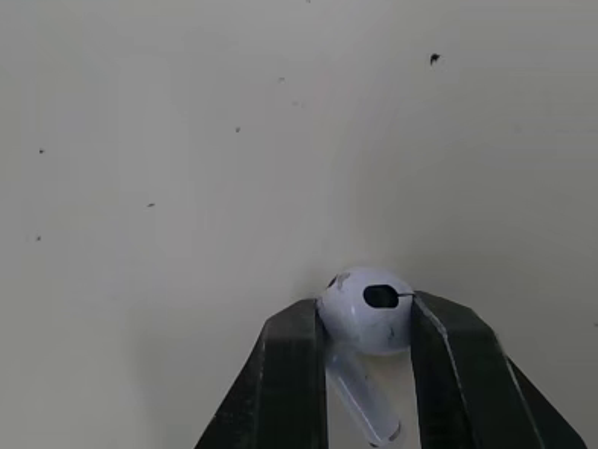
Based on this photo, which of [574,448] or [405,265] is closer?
[574,448]

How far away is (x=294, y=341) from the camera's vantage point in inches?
3.05

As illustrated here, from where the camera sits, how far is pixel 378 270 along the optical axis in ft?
0.34

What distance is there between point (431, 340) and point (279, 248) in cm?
3.6

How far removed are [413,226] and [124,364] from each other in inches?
2.33

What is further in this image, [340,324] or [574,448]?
[340,324]

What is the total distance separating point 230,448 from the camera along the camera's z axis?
0.07m

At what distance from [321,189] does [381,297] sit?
0.02 metres

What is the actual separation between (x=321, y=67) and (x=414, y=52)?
1.6cm

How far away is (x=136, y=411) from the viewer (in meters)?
0.11

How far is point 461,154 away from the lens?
0.10 meters

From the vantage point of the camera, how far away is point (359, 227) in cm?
10.5

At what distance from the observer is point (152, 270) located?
109mm

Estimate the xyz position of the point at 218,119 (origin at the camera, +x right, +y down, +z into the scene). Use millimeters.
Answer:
(-14, -18, 105)

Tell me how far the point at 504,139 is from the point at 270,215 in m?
0.04

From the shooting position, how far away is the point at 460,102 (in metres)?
0.10

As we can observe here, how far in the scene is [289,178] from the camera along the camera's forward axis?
105 mm

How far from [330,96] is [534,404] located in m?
0.06

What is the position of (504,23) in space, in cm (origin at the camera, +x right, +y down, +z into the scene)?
(3.4, -3.3, 10.0)

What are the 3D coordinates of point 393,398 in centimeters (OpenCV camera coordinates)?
(1.6, 3.0, 10.1)
